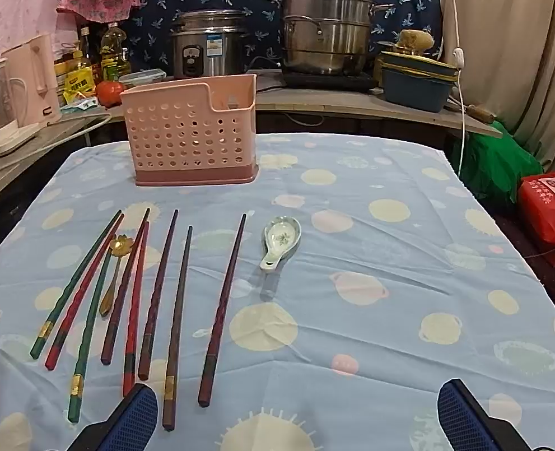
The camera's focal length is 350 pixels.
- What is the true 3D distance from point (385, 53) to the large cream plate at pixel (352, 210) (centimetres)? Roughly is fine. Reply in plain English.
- I don't see the large cream plate anywhere in the frame.
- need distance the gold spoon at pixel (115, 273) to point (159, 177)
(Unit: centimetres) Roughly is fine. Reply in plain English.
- 21 centimeters or so.
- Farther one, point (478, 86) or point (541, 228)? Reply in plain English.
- point (478, 86)
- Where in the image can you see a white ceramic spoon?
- (278, 242)
